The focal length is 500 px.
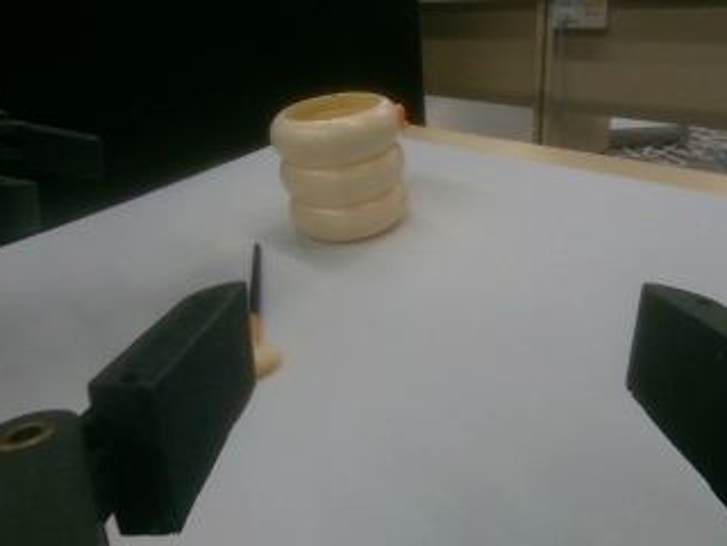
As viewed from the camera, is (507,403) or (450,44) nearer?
(507,403)

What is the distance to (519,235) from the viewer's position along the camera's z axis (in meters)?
0.378

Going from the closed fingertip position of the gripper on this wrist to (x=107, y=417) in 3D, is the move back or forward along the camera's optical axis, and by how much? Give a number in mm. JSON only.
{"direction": "back", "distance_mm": 44}

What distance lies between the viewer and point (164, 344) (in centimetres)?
7.7

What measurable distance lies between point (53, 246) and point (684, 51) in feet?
5.450

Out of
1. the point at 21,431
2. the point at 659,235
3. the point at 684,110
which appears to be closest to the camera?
the point at 21,431

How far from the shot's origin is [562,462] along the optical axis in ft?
0.692

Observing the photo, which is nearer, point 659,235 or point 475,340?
point 475,340

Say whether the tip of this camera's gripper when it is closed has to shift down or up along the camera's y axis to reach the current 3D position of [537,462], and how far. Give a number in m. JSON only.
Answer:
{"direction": "down", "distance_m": 0.077}

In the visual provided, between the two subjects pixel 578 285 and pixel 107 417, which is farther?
pixel 578 285

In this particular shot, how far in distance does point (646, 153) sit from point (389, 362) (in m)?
2.340

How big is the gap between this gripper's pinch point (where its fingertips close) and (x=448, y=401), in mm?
154

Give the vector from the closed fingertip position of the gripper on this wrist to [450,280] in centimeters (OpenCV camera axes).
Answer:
(4.5, -0.1, 22.9)

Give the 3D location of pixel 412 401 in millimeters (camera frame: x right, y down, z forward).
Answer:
(26, 66, 255)

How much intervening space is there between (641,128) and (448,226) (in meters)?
2.350

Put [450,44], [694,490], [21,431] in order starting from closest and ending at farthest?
1. [21,431]
2. [694,490]
3. [450,44]

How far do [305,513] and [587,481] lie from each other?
4.73 inches

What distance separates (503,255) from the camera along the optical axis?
14.04 inches

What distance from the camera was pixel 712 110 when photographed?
1.410 m

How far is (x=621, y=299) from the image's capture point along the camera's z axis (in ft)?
0.972

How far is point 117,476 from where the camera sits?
70mm

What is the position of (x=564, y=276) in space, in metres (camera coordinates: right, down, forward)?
(0.136, 0.002, 0.324)

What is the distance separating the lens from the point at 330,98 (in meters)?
0.427

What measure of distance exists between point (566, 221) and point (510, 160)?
14.1 cm

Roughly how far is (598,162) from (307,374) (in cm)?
40.9

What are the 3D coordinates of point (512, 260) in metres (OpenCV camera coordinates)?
(0.108, -0.009, 0.351)

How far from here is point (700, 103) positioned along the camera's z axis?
142.4 cm
